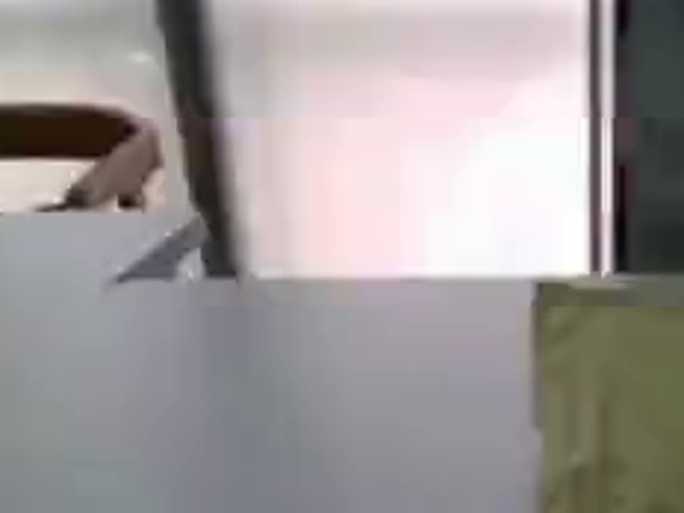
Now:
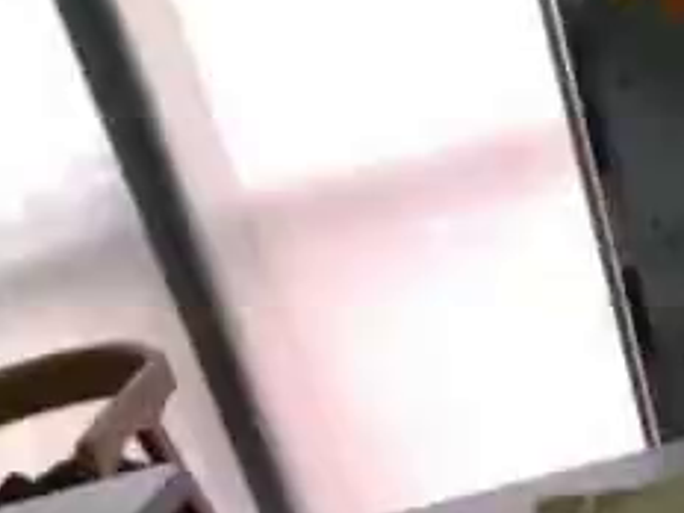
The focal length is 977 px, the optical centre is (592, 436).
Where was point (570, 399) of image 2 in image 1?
[527, 269]
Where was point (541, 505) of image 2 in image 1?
[538, 283]
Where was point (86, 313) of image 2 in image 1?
[79, 73]
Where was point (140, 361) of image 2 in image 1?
[130, 131]
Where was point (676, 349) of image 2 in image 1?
[638, 242]
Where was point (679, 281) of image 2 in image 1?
[660, 176]
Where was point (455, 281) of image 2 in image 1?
[446, 131]
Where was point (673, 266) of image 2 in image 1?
[656, 162]
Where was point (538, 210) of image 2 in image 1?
[539, 84]
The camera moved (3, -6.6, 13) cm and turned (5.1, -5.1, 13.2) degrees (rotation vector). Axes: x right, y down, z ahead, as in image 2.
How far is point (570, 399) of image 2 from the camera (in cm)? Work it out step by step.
Same point in image 1: (527, 269)
Lens distortion: small
Corrected for the turn = (527, 269) rotated by (-5.1, 5.1, -13.2) degrees = (588, 366)
Parallax in y = 366 - 399 = -33 px
Pixels from centre = 366 - 436 = -70 px
Depth = (focal length × move down - pixels from centre × move ahead) / parallax = (977 × (-6.6) - (-70) × 13) / (-33) = (-6448.2 - (-910)) / (-33) = -5538.2 / (-33) = 167.8 cm
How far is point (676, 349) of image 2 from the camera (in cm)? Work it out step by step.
Same point in image 1: (638, 242)
Lens distortion: small
Corrected for the turn = (638, 242) rotated by (-5.1, 5.1, -13.2) degrees = (688, 314)
Parallax in y = 314 - 349 = -35 px
Pixels from centre = 314 - 436 = -122 px
Depth = (focal length × move down - pixels from centre × move ahead) / parallax = (977 × (-6.6) - (-122) × 13) / (-35) = (-6448.2 - (-1586)) / (-35) = -4862.2 / (-35) = 138.9 cm
